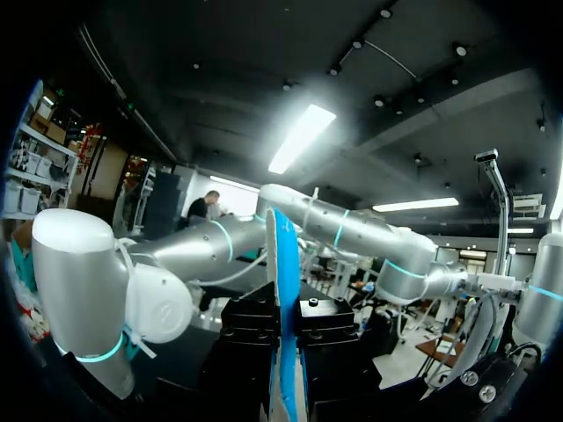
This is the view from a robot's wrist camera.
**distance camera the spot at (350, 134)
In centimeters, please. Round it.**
Depth: 263 cm.

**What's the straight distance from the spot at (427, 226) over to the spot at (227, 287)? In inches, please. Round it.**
Best guess: 250 in.

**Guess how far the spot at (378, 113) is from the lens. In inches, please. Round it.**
It's 79 in away.

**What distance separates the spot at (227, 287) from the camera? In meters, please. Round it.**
It's roughly 1.28 m from the lens.

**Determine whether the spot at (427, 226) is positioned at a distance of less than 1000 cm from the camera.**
Yes.

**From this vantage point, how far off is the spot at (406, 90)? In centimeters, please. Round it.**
It's roughly 143 cm from the lens.

